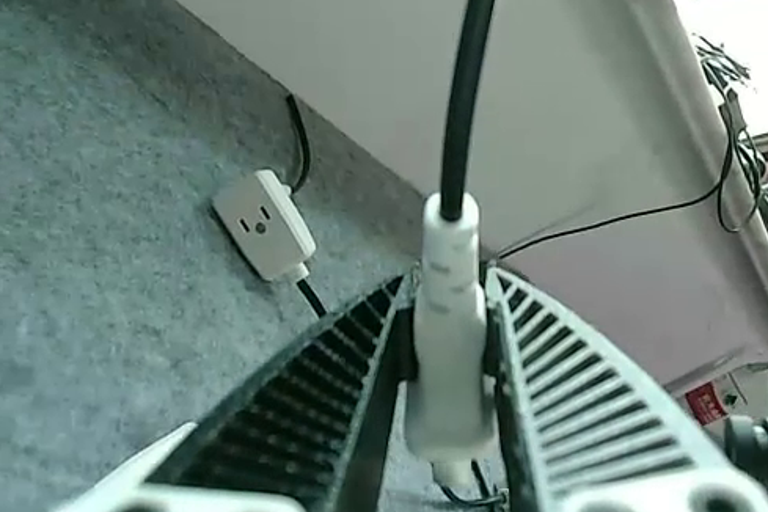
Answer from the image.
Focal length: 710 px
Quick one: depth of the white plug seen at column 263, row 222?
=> Approximately 0.351 meters.
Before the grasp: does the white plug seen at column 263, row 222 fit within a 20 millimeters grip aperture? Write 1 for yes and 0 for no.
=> 0
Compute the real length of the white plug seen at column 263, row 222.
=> Approximately 0.061 meters.
